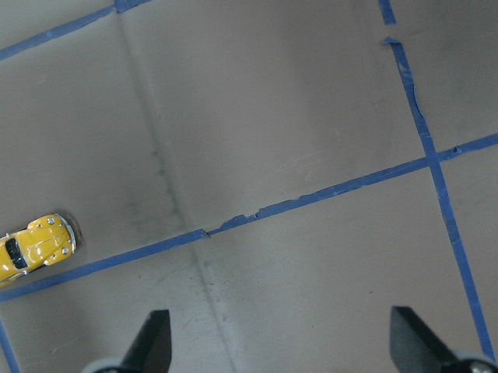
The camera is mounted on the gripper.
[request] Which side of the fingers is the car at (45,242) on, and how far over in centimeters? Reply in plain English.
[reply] 21.2 cm to the left, roughly.
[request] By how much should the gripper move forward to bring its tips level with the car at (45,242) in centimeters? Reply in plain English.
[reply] It's 19.0 cm.
